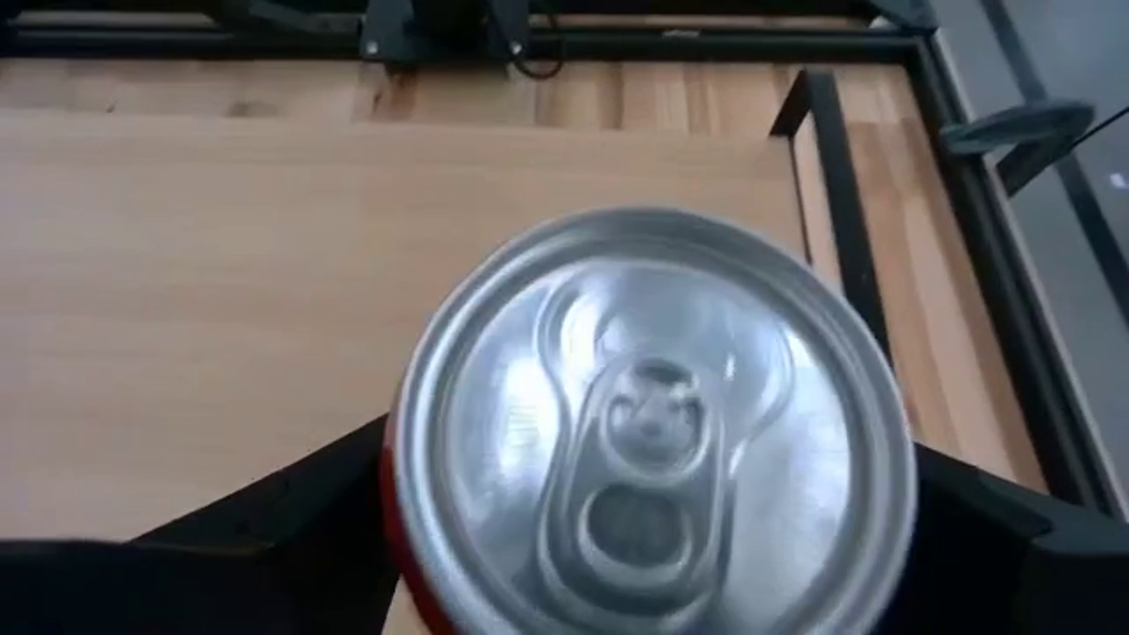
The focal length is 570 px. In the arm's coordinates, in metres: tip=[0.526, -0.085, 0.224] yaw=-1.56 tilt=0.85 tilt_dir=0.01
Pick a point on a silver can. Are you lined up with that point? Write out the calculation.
Silver can: pixel (657, 477)
Spot straight below the gripper: (612, 418)
Error right in the picture ≈ 0.000 m
Error up in the picture ≈ -0.020 m
Picture right, in the arm's axes = (cos(yaw), sin(yaw)) = (cos(-1.56), sin(-1.56)) = (0.011, -1.000)
Picture up, in the arm's axes = (-sin(yaw), cos(yaw)) = (1.000, 0.011)
Move = error right × picture right + error up × picture up = 0.000 × (0.011, -1.000) + (-0.020) × (1.000, 0.011) = (-0.020, 0.000) m
New position = tip + move = (0.526, -0.085) + (-0.020, 0.000) = (0.506, -0.085) m
Length of the move = √((-0.020)² + 0.000²) = 0.02000 m
Lined up (within 0.02 m)? 0.02000 ≥ 0.02, so no
